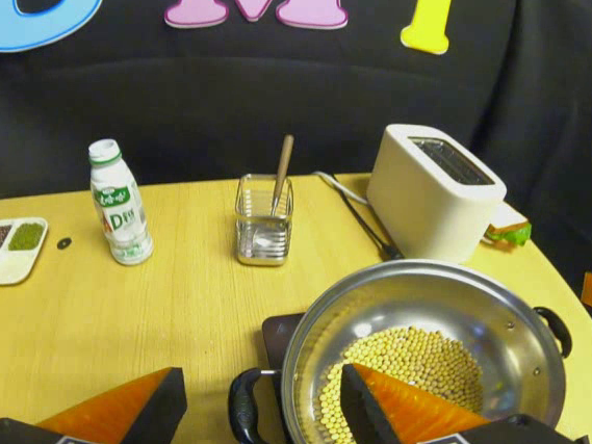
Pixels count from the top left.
In this image, the depth of point <260, 166> is roughly 71.2 centimetres.
Comparing point <403, 154> with point <220, 115>, the object at greater depth is point <220, 115>.
In camera coordinates, point <463, 127> has a depth of 82.3 centimetres.
Between point <50, 4> and point <458, 64>, the object deeper in the scene is point <458, 64>.
